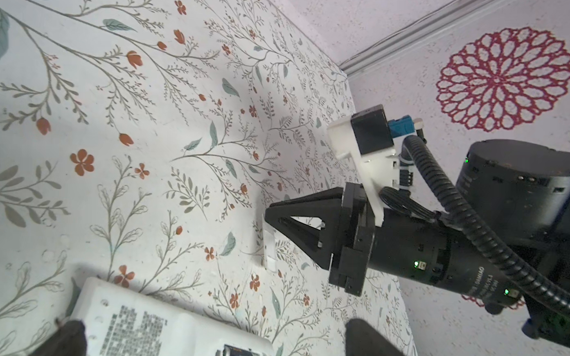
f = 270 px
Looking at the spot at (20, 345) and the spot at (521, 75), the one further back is the spot at (521, 75).
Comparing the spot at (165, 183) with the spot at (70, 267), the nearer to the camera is the spot at (70, 267).
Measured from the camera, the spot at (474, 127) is 738 millimeters away.
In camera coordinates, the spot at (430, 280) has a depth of 271 millimeters.
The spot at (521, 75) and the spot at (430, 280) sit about 628 millimeters from each other.
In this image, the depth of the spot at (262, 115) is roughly 383 millimeters.
